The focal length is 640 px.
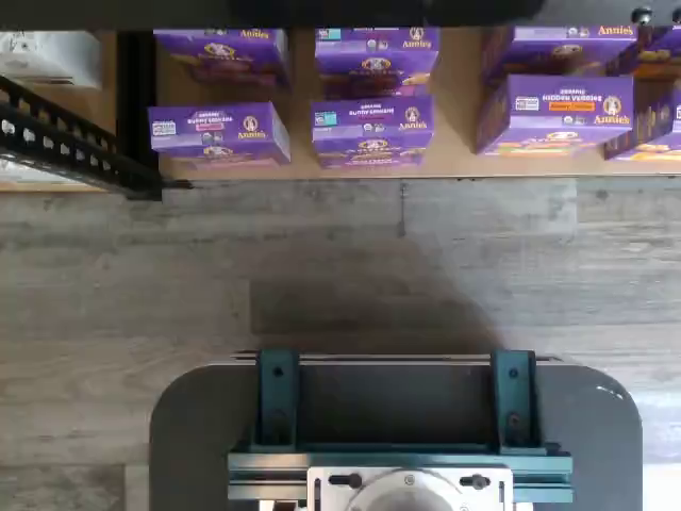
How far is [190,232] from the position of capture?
1013 millimetres

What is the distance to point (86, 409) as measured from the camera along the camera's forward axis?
102.0 centimetres

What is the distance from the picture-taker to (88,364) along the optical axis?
1.020 m

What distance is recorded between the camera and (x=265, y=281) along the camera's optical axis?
1.010 metres

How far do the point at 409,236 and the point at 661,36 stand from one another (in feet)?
1.417

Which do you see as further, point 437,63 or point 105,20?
point 437,63

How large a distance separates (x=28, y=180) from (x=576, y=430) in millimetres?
779

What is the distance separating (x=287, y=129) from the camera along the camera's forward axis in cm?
93.2

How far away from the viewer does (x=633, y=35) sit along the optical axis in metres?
0.732

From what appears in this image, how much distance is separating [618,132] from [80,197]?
78.6 centimetres

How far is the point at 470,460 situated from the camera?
0.601 m

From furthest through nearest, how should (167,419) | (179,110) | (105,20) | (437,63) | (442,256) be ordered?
(442,256) → (437,63) → (179,110) → (167,419) → (105,20)

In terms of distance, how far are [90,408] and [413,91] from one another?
693mm

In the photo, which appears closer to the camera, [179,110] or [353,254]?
[179,110]

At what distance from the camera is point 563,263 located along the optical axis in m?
0.993

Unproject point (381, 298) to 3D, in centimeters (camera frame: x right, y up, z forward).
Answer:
(5.0, -4.9, 100.4)

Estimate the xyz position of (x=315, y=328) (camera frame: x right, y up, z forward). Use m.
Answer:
(-0.054, -0.096, 1.007)

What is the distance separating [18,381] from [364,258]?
582 mm

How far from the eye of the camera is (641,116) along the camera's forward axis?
810mm

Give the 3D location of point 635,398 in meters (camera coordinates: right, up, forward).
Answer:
(0.438, -0.201, 0.989)

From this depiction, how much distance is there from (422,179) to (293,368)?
461 mm

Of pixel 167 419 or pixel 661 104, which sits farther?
pixel 661 104

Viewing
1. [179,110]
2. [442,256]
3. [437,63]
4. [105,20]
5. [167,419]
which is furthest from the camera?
[442,256]
